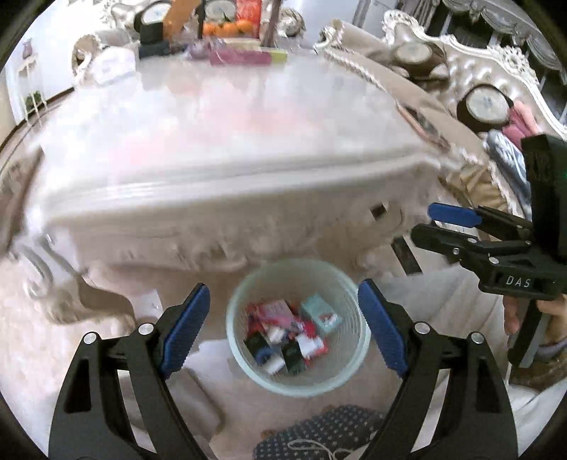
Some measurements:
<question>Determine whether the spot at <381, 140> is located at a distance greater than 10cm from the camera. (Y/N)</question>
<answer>Y.</answer>
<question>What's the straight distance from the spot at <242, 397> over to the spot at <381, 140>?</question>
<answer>Somewhere around 58.7cm.</answer>
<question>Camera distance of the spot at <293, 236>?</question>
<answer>Estimated at 30.4cm.</answer>
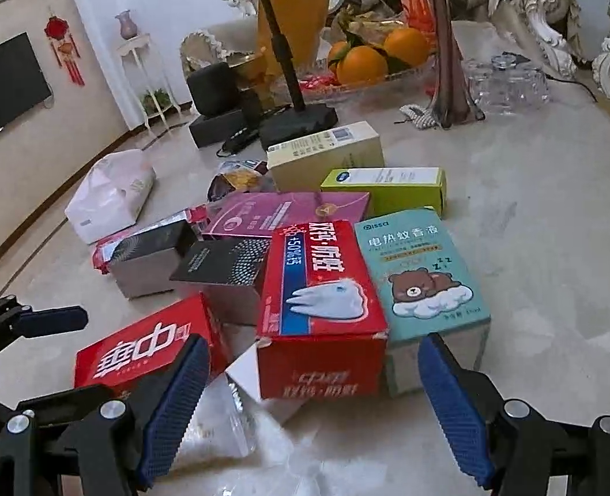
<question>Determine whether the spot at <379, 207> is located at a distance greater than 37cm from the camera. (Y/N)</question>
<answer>N.</answer>
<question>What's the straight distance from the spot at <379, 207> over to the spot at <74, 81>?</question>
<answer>Somewhere around 353.9cm.</answer>
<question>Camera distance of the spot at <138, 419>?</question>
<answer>Estimated at 7.4cm.</answer>
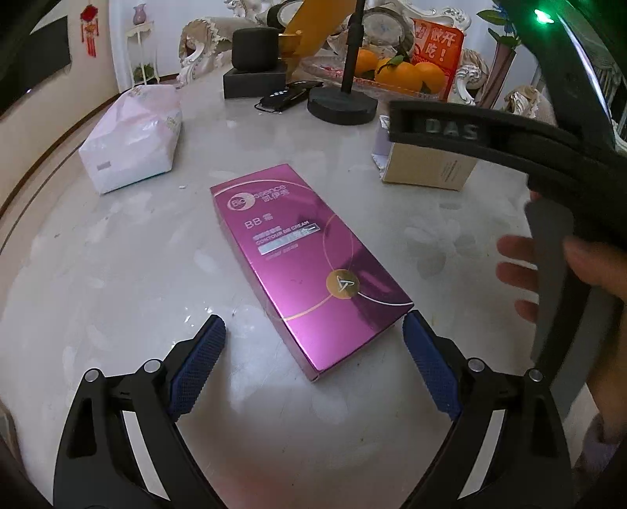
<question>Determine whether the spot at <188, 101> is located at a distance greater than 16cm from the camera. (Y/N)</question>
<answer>Y.</answer>
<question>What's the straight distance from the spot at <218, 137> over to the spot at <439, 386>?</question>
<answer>Somewhere around 28.0cm.</answer>
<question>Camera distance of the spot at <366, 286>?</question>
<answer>Estimated at 10.9cm.</answer>
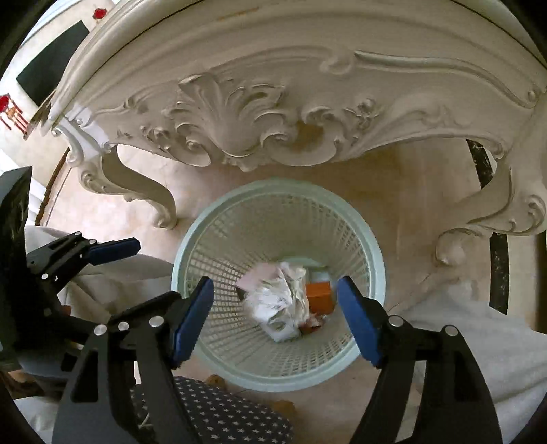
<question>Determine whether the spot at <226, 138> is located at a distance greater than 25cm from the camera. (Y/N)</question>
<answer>N.</answer>
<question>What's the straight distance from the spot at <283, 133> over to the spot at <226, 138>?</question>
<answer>Somewhere around 5.3cm.</answer>
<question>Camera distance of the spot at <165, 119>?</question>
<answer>Estimated at 17.1cm.</answer>
